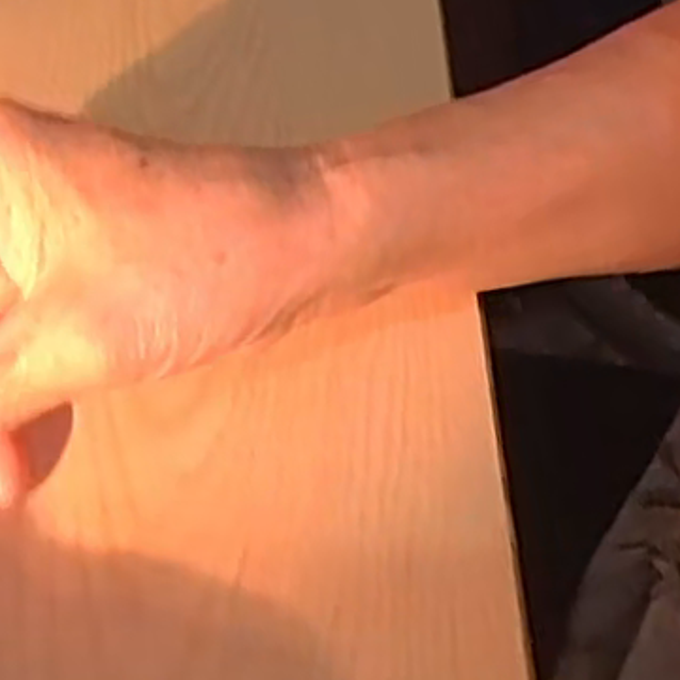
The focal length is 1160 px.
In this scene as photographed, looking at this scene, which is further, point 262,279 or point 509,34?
point 509,34

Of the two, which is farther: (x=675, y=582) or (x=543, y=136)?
(x=675, y=582)

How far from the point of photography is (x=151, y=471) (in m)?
0.312

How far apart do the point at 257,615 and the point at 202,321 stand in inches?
2.93

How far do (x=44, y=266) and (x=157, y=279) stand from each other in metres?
0.027

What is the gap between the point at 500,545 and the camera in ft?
1.020

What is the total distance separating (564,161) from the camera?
1.043 feet

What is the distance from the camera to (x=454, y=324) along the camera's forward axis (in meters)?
0.354

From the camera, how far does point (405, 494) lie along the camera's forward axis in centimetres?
31.6

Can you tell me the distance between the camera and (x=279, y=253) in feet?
0.894

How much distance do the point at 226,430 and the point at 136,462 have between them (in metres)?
0.026

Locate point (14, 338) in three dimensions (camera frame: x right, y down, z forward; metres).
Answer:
(-0.072, -0.001, 0.258)

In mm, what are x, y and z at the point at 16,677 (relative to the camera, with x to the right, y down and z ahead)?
(-72, 74, 266)

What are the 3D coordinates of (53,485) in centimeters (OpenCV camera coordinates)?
(-7.5, 3.7, 30.7)

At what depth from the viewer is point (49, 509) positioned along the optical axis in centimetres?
30.3

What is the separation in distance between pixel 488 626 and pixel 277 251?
10.7 centimetres

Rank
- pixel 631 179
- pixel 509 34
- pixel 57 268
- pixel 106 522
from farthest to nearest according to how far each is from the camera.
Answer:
pixel 509 34
pixel 631 179
pixel 106 522
pixel 57 268

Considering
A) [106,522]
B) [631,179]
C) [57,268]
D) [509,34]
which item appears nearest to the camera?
[57,268]

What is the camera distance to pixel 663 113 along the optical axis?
33.8 cm

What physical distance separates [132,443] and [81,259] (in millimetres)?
72

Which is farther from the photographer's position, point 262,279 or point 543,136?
point 543,136

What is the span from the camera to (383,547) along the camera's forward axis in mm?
304

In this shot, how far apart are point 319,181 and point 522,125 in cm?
6.6
